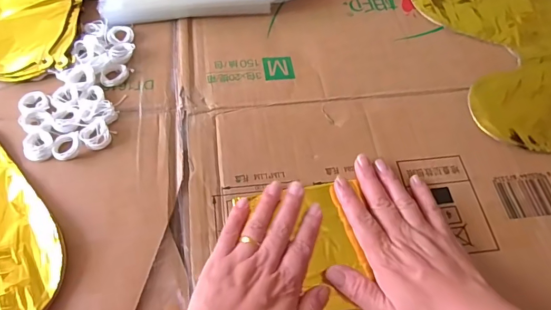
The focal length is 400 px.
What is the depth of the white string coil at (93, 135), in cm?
38.7
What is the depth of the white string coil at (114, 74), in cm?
42.8
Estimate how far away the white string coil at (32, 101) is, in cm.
40.3
